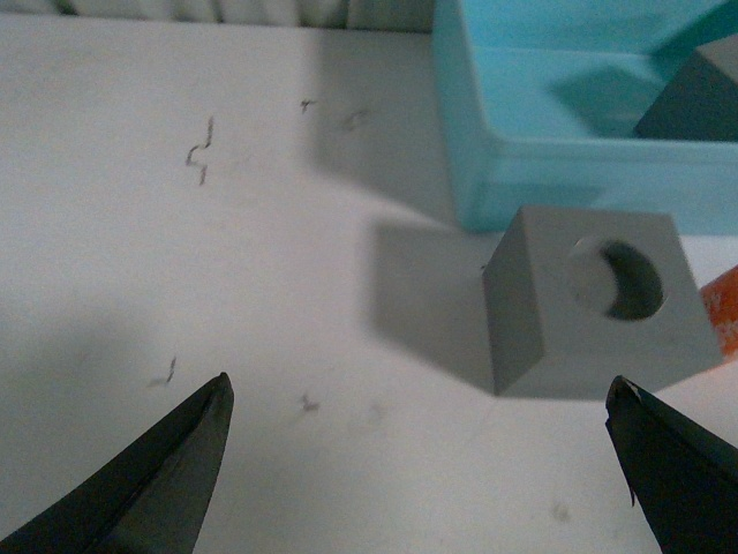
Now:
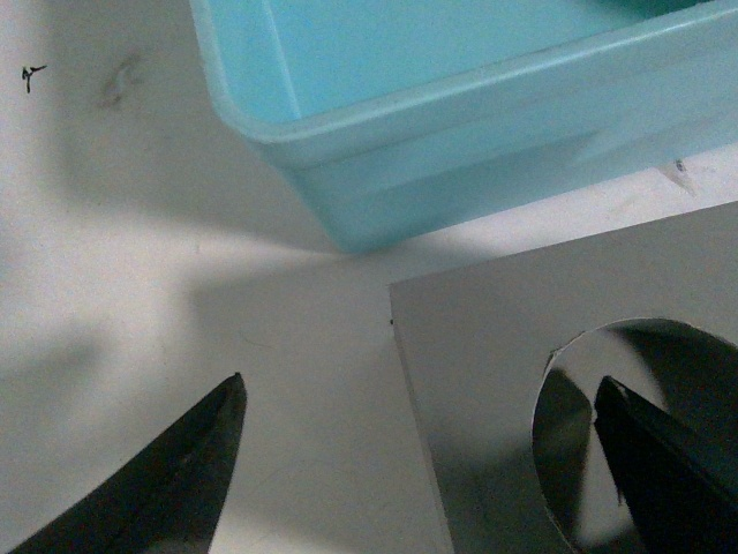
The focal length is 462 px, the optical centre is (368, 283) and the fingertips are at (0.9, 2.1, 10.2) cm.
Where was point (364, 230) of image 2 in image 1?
[488, 210]
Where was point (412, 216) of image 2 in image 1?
[512, 210]
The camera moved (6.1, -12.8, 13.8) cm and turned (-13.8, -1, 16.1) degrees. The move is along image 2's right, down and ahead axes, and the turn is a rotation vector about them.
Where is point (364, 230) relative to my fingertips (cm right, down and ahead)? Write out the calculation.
Same point in image 1: (488, 210)
Lens distortion: small
Without the rotation = (488, 210) rotated by (13.8, 1, -16.1) degrees = (463, 54)
Disparity in y = 54 - 230 = -176 px
Pixels from centre = 54 - 283 = -229 px
Depth = (focal length * move down - pixels from centre * move ahead) / disparity = (462 * (-12.8) - (-229) * 13.8) / (-176) = (-5913.6 - (-3160.2)) / (-176) = -2753.4 / (-176) = 15.6 cm
Right of the camera = (x - centre x) * depth / focal length = (364 - 368) * 15.6 / 462 = -0.1 cm
Down from the camera = (y - centre y) * depth / focal length = (230 - 283) * 15.6 / 462 = -1.8 cm
From the fingertips = (right, down, depth) - fingertips = (-0.1, -1.8, 15.6) - (0.9, 2.1, 10.2) = (-1.0, -3.9, 5.4) cm
Would the fingertips close on that exact spot? no
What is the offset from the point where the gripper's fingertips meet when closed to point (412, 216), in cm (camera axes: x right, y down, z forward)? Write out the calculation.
Same point in image 1: (512, 210)
Lens distortion: small
Without the rotation = (512, 210) rotated by (13.8, 1, -16.1) degrees = (488, 47)
Disparity in y = 47 - 216 = -169 px
Pixels from centre = 47 - 283 = -236 px
Depth = (focal length * move down - pixels from centre * move ahead) / disparity = (462 * (-12.8) - (-236) * 13.8) / (-169) = (-5913.6 - (-3256.8)) / (-169) = -2656.8 / (-169) = 15.7 cm
Right of the camera = (x - centre x) * depth / focal length = (412 - 368) * 15.7 / 462 = 1.5 cm
Down from the camera = (y - centre y) * depth / focal length = (216 - 283) * 15.7 / 462 = -2.3 cm
From the fingertips = (right, down, depth) - fingertips = (1.5, -2.3, 15.7) - (0.9, 2.1, 10.2) = (0.6, -4.4, 5.5) cm
Would the fingertips close on that exact spot? no
